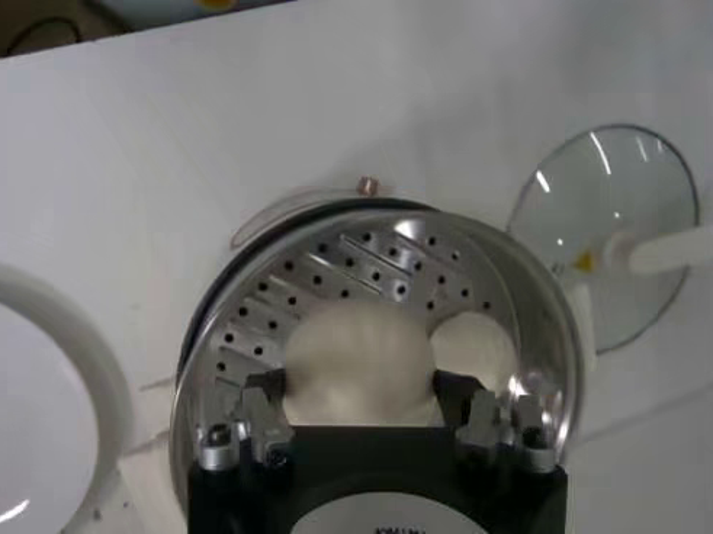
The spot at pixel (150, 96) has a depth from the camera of 17 in.
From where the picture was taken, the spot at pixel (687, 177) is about 25 in away.
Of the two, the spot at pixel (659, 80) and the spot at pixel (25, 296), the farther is the spot at pixel (659, 80).
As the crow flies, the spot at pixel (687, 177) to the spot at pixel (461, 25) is 15 in.
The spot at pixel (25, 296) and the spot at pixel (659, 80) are 29 in apart.
